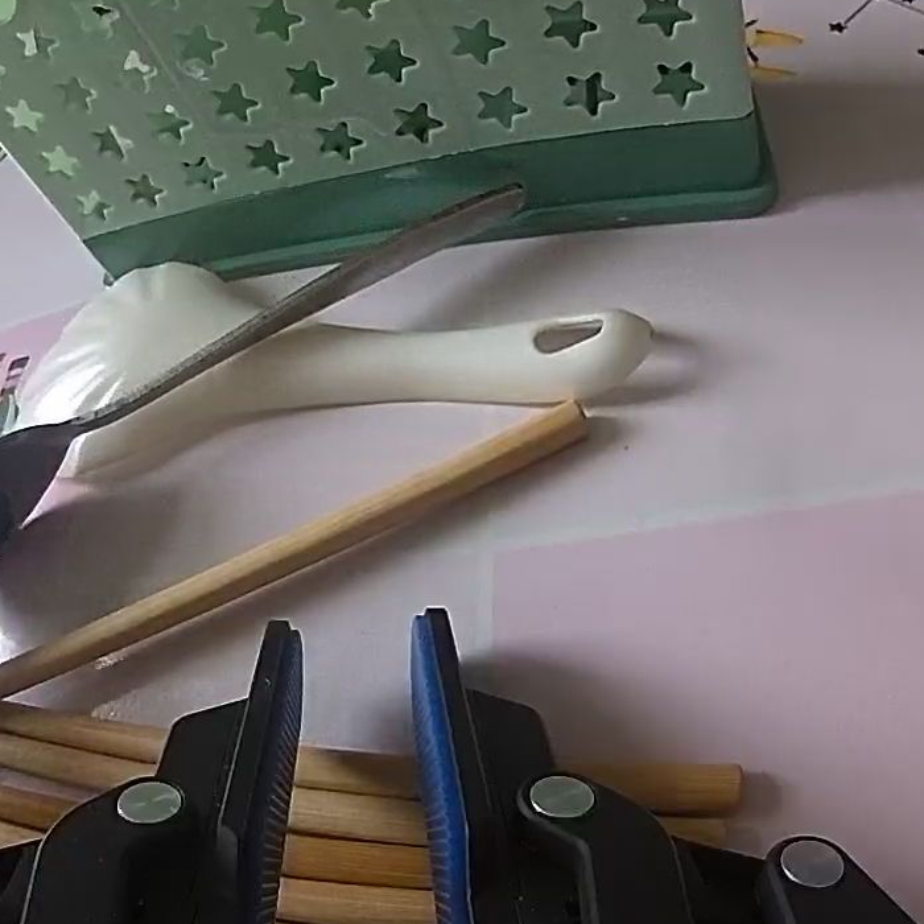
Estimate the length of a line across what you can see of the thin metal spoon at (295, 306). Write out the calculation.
Physical size ≈ 11.5 cm
Opposite edges: (65, 424), (521, 192)
Apparent size = √((521 - 65)² + (424 - 192)²) = 512 px
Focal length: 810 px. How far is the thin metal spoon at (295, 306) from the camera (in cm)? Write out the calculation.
Depth = focal length × physical size / apparent size = 810 × 11.5 / 512 = 18.2 cm
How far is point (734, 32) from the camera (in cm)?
12.6
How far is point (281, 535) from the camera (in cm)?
15.7
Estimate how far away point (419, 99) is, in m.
0.157
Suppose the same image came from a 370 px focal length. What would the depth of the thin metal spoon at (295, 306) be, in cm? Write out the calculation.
Depth = focal length × physical size / apparent size = 370 × 11.5 / 512 = 8.3 cm
